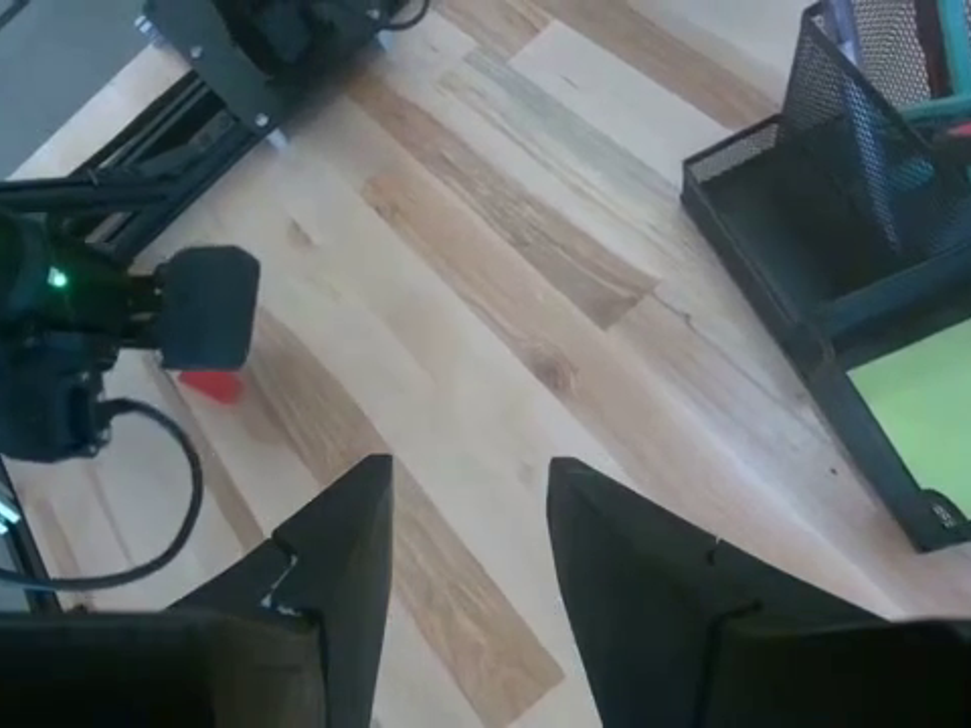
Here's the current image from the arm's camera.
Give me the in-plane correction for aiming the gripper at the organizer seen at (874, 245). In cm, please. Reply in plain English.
Lining the jaws up with the organizer requires a translation of 20.3cm to the right and 0.2cm up.
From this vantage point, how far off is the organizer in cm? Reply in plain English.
Looking through the camera, the organizer is about 30.1cm away.
